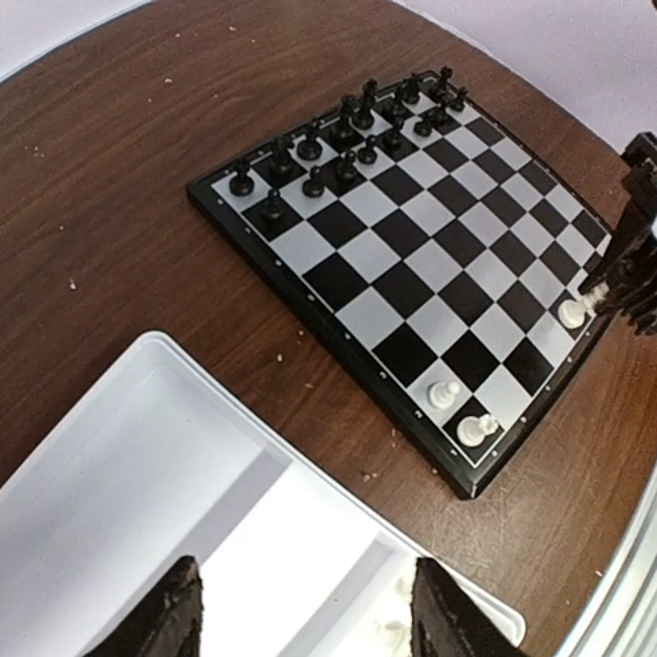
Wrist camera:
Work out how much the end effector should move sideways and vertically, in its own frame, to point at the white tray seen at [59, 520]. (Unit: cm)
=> left: 14.5 cm, then down: 10.4 cm
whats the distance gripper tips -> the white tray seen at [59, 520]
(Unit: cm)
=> 20.5 cm
